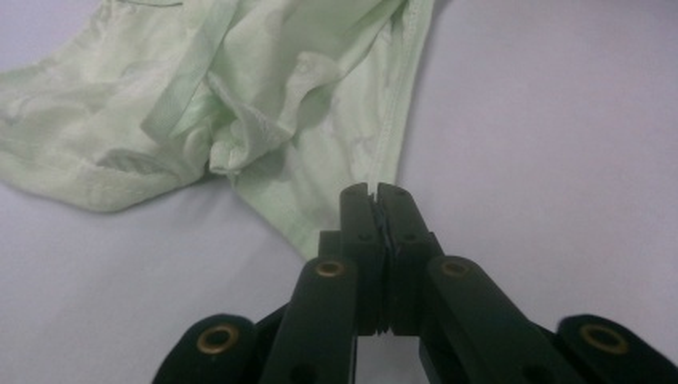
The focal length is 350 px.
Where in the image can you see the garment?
(264, 104)

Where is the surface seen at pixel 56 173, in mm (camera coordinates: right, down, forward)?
(-87, -6, 105)

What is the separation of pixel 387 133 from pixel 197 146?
0.06m

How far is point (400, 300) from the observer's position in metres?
0.08

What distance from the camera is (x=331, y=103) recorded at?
0.413 feet

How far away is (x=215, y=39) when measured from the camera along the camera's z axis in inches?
4.24

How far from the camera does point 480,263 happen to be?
114 mm

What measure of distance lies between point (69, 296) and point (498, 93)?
0.564 ft

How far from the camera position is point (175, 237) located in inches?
4.57

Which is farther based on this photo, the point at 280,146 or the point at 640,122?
the point at 640,122

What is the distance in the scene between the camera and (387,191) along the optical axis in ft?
0.32

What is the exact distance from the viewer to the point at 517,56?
153mm

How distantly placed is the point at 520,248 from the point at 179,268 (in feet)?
0.37

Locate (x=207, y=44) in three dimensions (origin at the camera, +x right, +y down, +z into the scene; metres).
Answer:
(-0.040, -0.045, 0.105)

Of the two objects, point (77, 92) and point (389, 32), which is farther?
point (389, 32)

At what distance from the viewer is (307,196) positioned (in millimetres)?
101

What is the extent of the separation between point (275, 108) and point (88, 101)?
0.06m

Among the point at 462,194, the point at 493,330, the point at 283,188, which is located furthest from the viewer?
the point at 462,194
